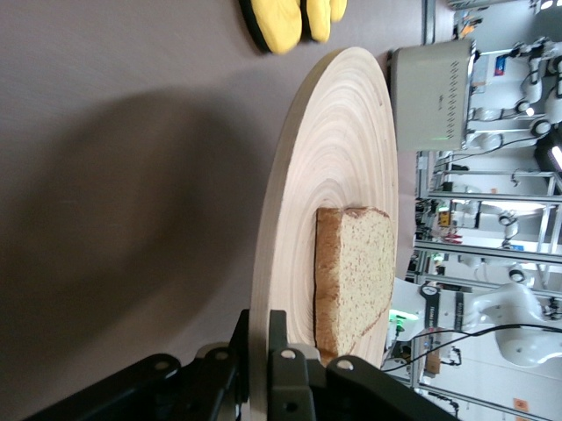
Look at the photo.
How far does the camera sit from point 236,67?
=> Around 0.27 meters
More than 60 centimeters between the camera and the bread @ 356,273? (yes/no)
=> No
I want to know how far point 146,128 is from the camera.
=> Around 0.20 meters
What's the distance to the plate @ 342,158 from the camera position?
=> Around 0.26 meters
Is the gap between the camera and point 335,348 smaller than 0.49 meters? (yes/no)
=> Yes
